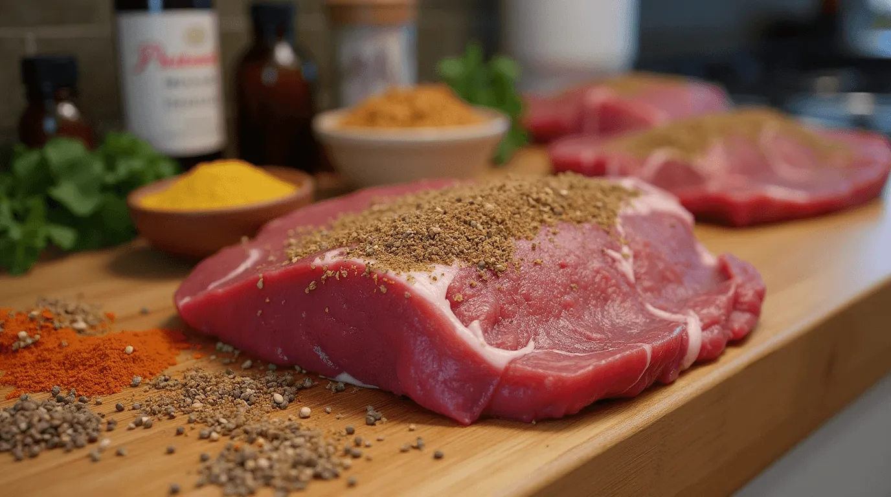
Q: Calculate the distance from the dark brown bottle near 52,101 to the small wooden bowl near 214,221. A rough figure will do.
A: 14 cm.
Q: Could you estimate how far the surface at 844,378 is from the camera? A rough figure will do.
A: 59 cm.
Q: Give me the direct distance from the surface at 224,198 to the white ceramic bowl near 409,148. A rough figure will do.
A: 14 cm.
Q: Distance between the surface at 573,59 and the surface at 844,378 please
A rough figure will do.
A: 49 cm.
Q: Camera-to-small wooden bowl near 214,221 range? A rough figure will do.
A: 60 cm.
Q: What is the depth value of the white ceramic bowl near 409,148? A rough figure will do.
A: 70 cm.
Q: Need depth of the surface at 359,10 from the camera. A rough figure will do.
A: 77 cm.
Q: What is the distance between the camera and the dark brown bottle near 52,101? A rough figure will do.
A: 65 cm.
